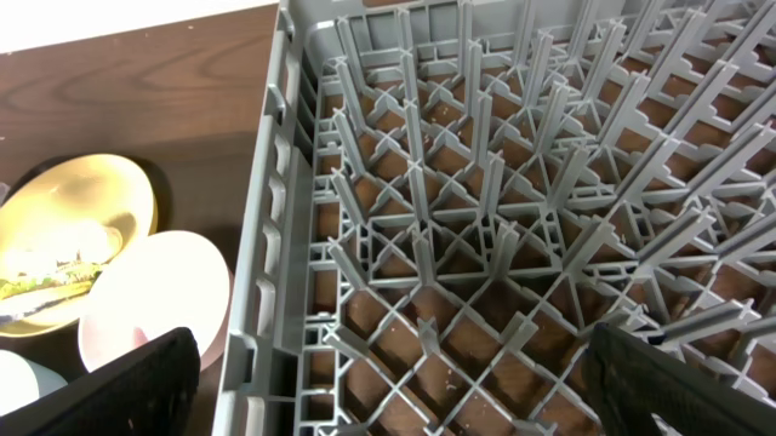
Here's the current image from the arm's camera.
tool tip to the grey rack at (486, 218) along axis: 0.223 m.
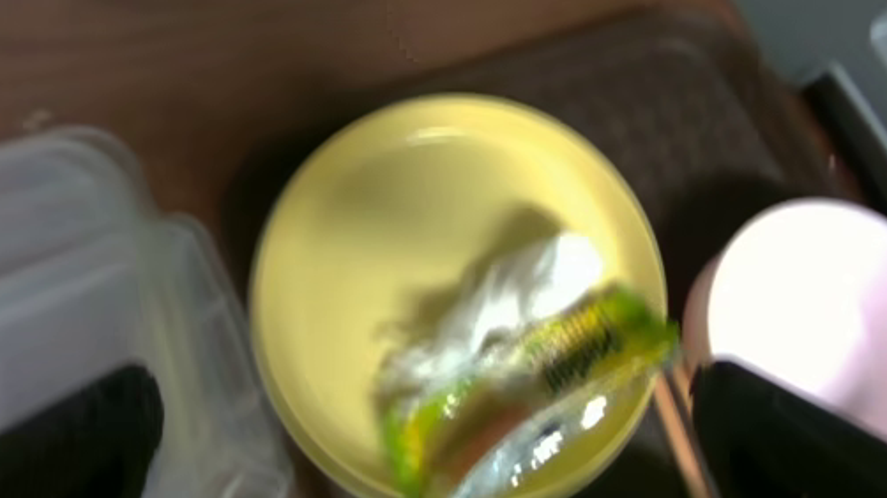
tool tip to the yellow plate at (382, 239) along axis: 0.170 m.
